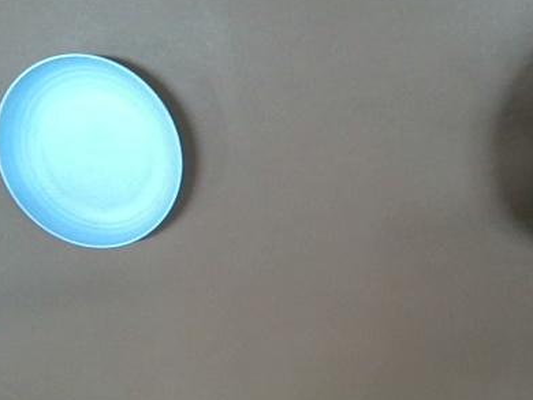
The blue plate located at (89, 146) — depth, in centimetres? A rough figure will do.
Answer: Looks like 56 cm.
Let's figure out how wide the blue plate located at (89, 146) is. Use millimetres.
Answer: 200 mm
